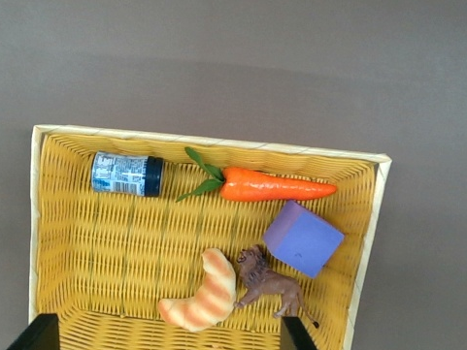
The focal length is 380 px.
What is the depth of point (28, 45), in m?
0.451
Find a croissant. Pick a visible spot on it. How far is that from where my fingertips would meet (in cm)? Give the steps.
Where the fingertips would meet: pixel (173, 324), depth: about 16.4 cm
Croissant: pixel (201, 293), depth: about 47.5 cm
Ahead = object depth - fingertip depth = 47.5 - 16.4 = 31.1 cm
Right of the fingertips: about 1.5 cm
Down from the fingertips: about 7.4 cm
Straight-line distance = sqrt(ahead^2 + right^2 + down^2) = sqrt(31.1^2 + 1.5^2 + 7.4^2) = 32.0 cm
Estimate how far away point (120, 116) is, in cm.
46.2
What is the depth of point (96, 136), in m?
0.405
